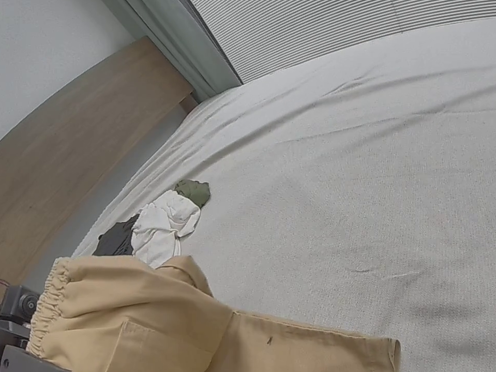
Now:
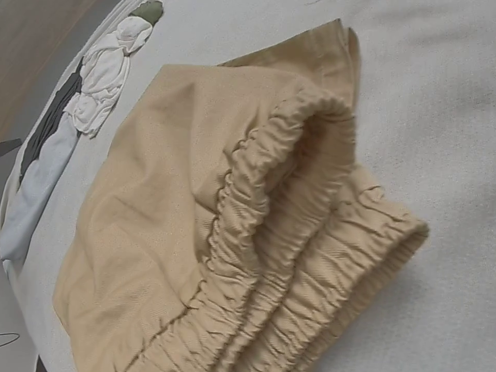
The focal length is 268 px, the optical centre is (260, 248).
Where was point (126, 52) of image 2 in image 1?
[177, 236]
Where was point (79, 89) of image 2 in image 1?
[130, 256]
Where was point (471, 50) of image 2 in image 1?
[479, 365]
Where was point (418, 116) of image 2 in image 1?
out of view
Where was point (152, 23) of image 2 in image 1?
[200, 206]
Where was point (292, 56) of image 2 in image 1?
[348, 351]
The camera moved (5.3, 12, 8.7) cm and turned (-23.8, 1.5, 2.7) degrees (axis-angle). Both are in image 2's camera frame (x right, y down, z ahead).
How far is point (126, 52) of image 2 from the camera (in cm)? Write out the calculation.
Same point in image 1: (177, 236)
Lens distortion: too large to triangulate
Estimated depth ≈ 37.9 cm
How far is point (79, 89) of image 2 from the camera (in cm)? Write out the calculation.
Same point in image 1: (130, 256)
Lens distortion: too large to triangulate
Estimated depth ≈ 40.5 cm
